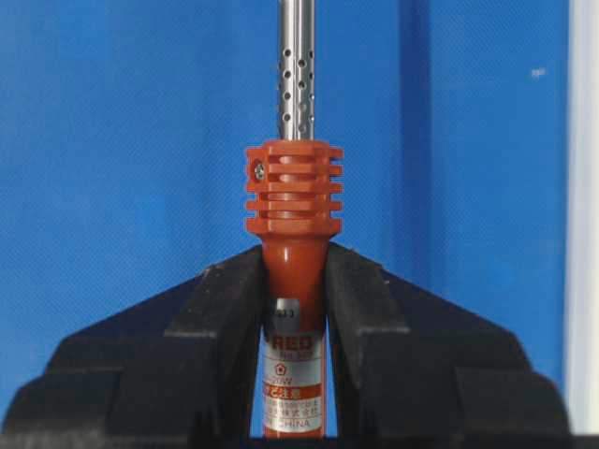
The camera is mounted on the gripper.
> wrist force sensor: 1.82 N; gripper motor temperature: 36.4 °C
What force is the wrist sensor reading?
1.82 N
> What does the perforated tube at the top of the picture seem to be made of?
It seems to be made of shiny metal.
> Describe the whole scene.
A soldering iron with an orange-red handle is held upright in the view between two black gripper fingers. Behind it is a blue, fabric-like surface, with a pale strip along the right edge.
> Estimate the distance from the camera to the soldering iron at (294, 193). I need it in centimeters. Leave out the unit.
14.6
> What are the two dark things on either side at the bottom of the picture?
Black gripper fingers
> Estimate the distance that separates point (57, 312) and the soldering iron at (294, 193). I need it in centimeters. Leave out the unit.
11.6
